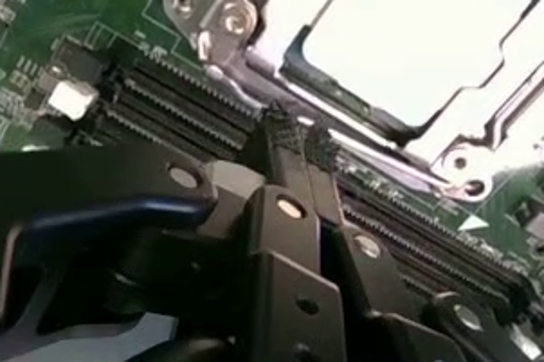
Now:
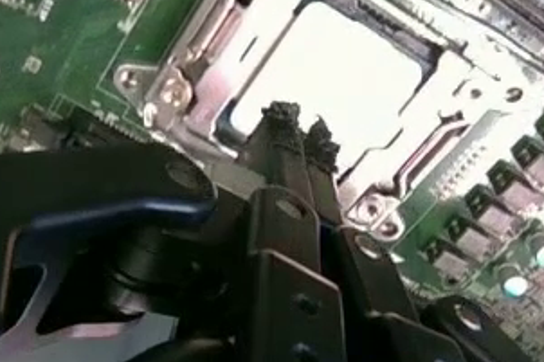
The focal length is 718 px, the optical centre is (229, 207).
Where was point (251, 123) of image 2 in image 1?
[326, 55]
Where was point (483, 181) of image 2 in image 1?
out of view
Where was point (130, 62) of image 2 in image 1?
out of view
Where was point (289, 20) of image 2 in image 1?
out of view
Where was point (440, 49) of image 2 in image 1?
out of view
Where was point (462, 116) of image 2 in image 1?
out of view
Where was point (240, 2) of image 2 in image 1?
out of view
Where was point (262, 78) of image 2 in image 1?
out of view
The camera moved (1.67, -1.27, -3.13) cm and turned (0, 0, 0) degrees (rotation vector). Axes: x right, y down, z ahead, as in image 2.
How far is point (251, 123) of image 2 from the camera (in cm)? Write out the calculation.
In image 1: (326, 55)
Lens distortion: small
Corrected for the turn = (326, 55) rotated by (0, 0, 0) degrees = (326, 55)
Shift in x = 326 − 251 = 75 px
Pixels from centre = 326 − 229 = 97 px
Depth = (focal length × move right − pixels from centre × move ahead) ÷ shift = (718 × 1.67 − 97 × (-3.13)) ÷ 75 = (1199.06 − (-303.61)) ÷ 75 = 1502.67 ÷ 75 = 20.0 cm
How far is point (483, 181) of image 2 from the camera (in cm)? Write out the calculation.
In image 1: out of view, so can't triangulate
Estimated depth ≈ 21.9 cm
